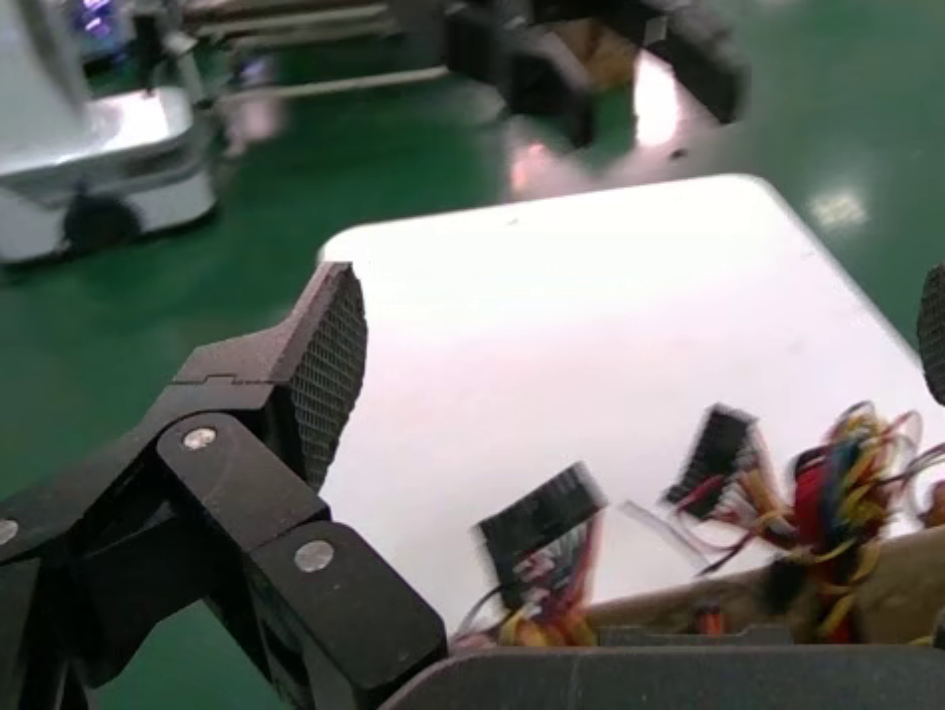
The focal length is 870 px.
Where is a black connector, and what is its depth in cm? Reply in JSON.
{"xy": [726, 435], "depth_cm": 39.4}
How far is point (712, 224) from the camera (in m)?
1.080
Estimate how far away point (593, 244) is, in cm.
104.9
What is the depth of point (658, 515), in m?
0.703
